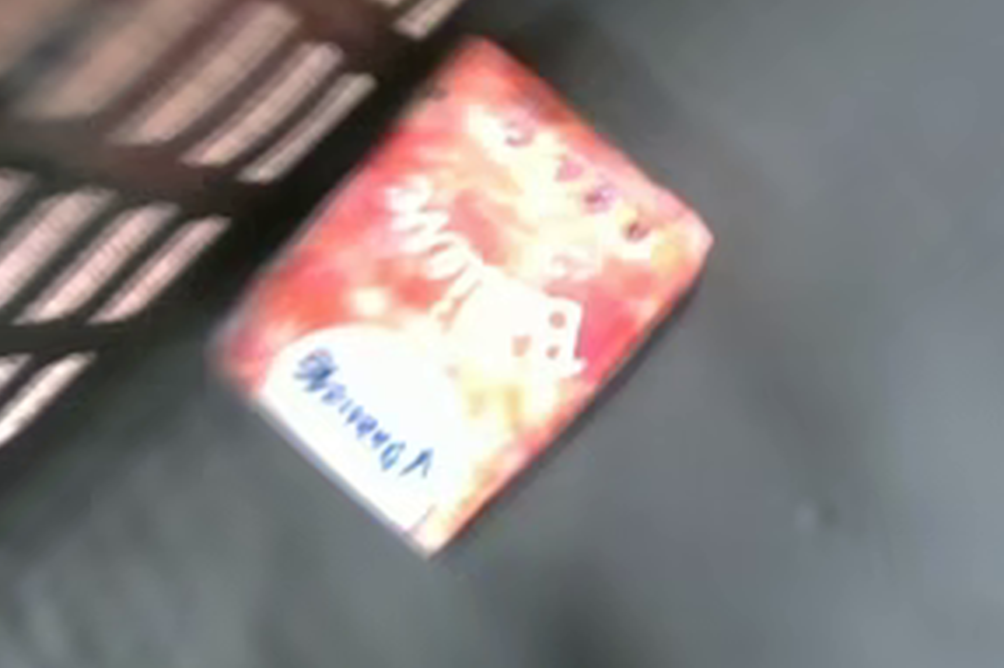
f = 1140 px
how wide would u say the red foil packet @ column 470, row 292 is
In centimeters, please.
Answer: around 7.3 cm
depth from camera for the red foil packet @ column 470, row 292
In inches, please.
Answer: around 7.6 in
